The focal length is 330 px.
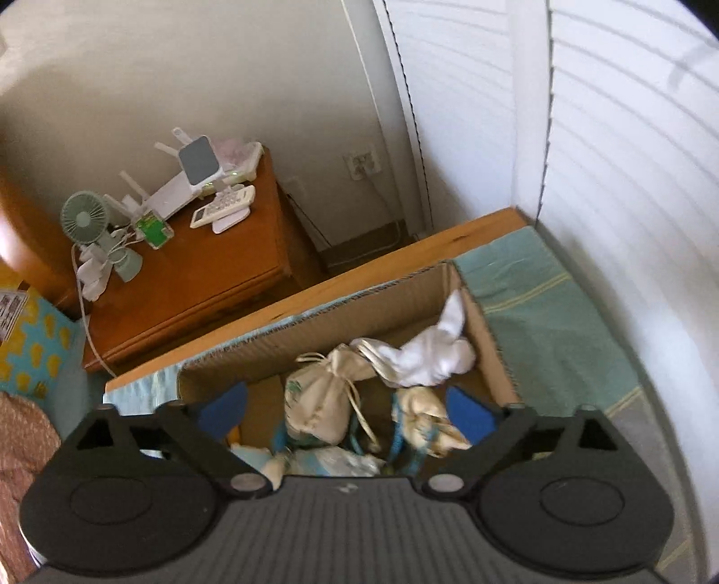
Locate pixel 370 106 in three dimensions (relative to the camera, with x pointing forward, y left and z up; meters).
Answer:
(0.688, -0.055, 0.480)

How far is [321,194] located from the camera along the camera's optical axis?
2.828 ft

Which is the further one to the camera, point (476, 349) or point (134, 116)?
point (134, 116)

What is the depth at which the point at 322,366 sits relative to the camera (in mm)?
250

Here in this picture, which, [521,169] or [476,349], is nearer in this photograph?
[476,349]

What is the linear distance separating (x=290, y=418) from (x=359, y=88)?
0.713 meters

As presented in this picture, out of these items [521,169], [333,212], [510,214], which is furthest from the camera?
[333,212]

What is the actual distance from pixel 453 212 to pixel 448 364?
58.4 centimetres

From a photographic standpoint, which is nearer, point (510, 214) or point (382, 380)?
point (382, 380)

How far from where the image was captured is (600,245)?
0.744 feet

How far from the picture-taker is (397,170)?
842mm

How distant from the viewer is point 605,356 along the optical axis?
0.695 ft

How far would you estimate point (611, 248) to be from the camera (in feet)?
0.696

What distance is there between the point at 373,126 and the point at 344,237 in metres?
0.364

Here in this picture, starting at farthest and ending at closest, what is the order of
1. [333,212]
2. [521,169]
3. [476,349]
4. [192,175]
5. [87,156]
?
[333,212], [87,156], [192,175], [521,169], [476,349]

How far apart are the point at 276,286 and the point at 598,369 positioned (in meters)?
0.412

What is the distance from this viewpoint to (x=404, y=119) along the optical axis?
70.8 centimetres

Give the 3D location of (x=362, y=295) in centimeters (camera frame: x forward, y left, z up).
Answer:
(22.9, -1.1, 1.0)

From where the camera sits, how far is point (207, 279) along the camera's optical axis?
0.491 meters

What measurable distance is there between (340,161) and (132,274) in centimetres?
56.3

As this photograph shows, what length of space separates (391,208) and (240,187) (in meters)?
0.508

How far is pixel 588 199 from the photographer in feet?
0.718

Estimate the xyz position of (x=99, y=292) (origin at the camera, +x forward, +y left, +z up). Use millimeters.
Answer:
(588, 544, 39)
